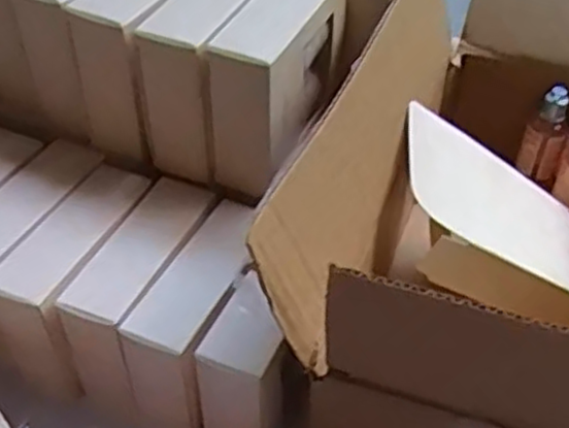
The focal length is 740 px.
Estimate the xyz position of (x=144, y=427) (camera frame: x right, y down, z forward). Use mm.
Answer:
(-76, 116, 404)

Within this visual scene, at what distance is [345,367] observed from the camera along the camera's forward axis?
0.337 m

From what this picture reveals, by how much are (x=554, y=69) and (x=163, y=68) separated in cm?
28.8

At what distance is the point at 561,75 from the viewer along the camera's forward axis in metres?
0.530

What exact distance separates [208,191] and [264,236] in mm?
133

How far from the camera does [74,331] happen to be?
405mm

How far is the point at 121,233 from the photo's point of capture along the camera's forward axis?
41.0cm

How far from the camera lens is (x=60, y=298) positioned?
37.4 centimetres

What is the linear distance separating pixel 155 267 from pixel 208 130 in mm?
82

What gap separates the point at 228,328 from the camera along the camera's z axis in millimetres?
368

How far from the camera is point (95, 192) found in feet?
1.418

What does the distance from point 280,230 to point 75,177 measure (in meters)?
0.170

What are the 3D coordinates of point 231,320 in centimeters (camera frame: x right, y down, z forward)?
(-2.6, 5.3, 37.2)

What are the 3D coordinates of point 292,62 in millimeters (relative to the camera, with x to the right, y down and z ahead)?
(5, -80, 404)

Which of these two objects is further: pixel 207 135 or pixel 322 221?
pixel 207 135

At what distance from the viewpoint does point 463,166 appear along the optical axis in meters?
0.460

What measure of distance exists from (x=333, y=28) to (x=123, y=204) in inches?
6.36

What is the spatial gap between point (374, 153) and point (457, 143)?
0.099 m

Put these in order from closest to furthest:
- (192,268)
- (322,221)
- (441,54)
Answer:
(322,221)
(192,268)
(441,54)

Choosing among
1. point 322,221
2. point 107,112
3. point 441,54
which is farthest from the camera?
point 441,54

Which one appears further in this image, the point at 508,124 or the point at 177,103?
the point at 508,124

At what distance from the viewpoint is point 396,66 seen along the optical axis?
43.8 centimetres

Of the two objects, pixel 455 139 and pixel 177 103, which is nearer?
pixel 177 103
